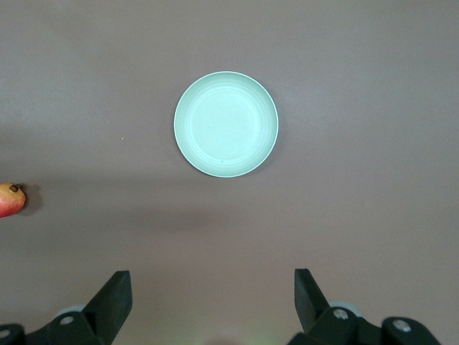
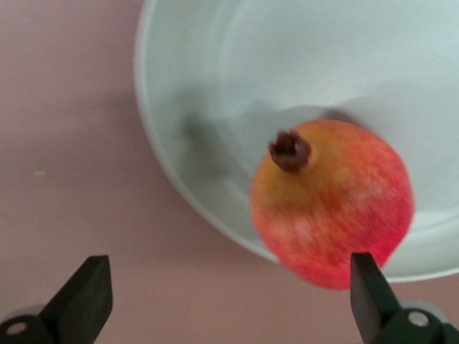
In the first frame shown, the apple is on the left.
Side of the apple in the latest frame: right.
